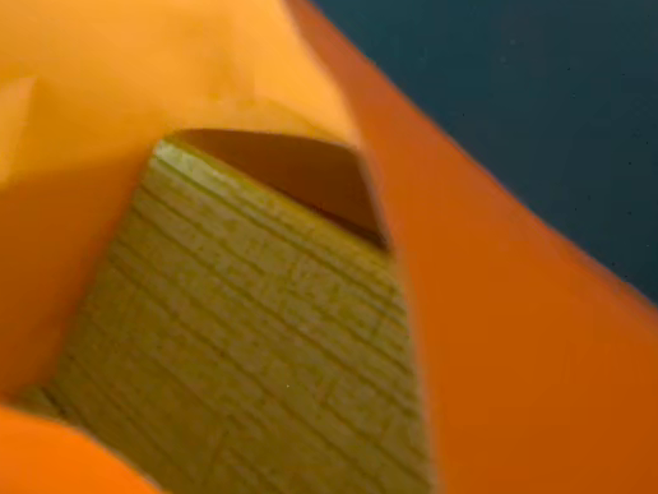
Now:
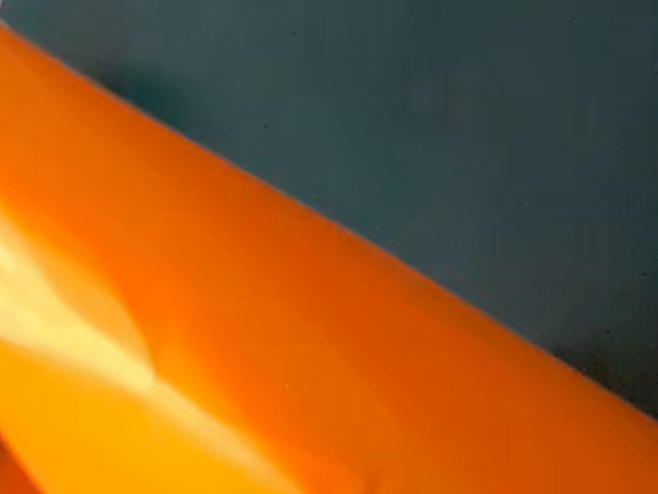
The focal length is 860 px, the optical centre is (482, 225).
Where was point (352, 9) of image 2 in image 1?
out of view
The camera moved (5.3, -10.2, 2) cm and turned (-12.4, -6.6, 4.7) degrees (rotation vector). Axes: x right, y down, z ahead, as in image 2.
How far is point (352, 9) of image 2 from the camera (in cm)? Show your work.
Match in image 1: out of view, so can't triangulate
Depth by eye ≈ 32.0 cm
